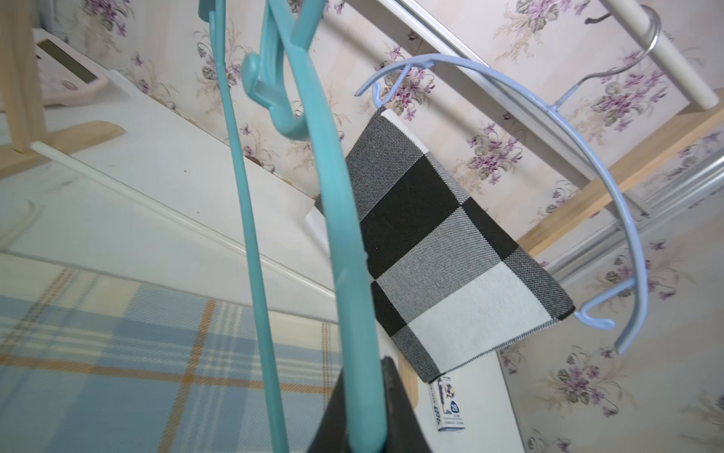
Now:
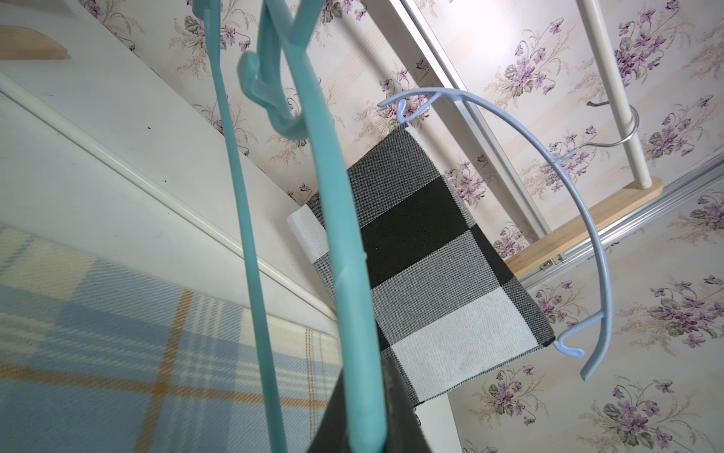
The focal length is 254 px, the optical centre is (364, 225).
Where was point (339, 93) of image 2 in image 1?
[338, 92]
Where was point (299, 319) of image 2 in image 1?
[317, 314]
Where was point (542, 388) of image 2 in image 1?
[626, 374]
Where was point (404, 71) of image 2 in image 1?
[397, 48]
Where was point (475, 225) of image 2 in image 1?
[468, 200]
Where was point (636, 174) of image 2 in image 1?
[687, 93]
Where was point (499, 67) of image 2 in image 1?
[508, 4]
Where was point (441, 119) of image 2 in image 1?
[449, 85]
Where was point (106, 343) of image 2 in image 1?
[148, 346]
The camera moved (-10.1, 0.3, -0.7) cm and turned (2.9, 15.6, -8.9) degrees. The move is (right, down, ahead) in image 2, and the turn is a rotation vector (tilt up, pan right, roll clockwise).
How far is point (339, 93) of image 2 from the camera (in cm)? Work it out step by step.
In image 1: (338, 92)
Lens distortion: small, but non-square pixels can throw off triangulation
Depth ≈ 50.0 cm
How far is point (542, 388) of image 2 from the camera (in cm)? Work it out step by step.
In image 1: (626, 374)
Lens distortion: small, but non-square pixels can throw off triangulation
Depth ≈ 56.5 cm
